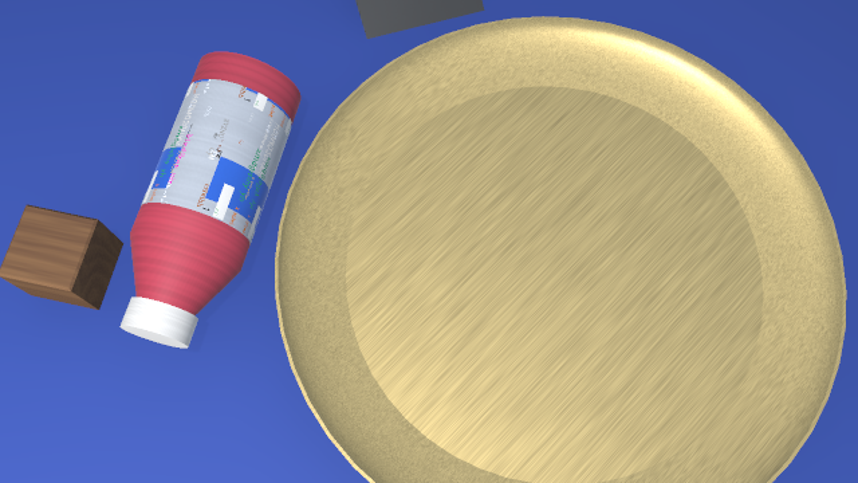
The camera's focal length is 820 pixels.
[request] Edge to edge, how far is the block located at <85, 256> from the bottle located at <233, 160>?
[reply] 0.6 inches
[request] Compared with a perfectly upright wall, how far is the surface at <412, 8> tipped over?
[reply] 66 deg
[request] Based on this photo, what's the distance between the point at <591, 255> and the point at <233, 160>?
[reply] 6.8 inches
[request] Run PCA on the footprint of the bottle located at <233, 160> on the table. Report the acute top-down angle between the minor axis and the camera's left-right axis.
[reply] 15 deg
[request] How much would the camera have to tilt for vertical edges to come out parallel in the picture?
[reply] 70 deg
